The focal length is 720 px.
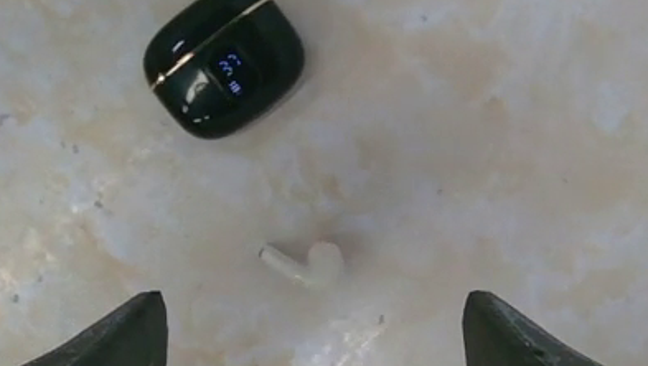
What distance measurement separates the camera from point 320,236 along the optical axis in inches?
10.81

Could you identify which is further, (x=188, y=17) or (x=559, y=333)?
(x=559, y=333)

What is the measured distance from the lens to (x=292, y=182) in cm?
27.3

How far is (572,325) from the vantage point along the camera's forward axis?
0.931ft

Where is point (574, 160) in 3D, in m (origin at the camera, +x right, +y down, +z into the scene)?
(0.099, -0.009, 0.281)

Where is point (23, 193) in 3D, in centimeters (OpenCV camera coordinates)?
(-11.1, 0.4, 26.6)

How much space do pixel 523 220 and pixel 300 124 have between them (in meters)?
0.095

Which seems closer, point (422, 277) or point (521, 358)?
point (521, 358)

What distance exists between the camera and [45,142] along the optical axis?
265 millimetres

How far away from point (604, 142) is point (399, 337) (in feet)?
0.367

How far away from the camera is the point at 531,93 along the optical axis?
0.278m

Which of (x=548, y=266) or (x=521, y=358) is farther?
(x=548, y=266)

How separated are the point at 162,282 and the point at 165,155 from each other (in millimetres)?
48

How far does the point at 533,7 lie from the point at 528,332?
19.3 cm

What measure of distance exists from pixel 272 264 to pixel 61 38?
4.49 inches

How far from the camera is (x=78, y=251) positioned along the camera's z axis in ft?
0.879

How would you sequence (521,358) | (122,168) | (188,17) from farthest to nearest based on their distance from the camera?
1. (122,168)
2. (188,17)
3. (521,358)

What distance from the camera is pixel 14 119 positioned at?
264 millimetres

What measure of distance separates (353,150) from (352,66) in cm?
3.2

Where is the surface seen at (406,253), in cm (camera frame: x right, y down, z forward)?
(3.2, 2.7, 27.7)

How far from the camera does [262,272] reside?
274mm

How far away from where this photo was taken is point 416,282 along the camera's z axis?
27.8 cm

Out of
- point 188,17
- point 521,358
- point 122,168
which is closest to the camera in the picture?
point 521,358
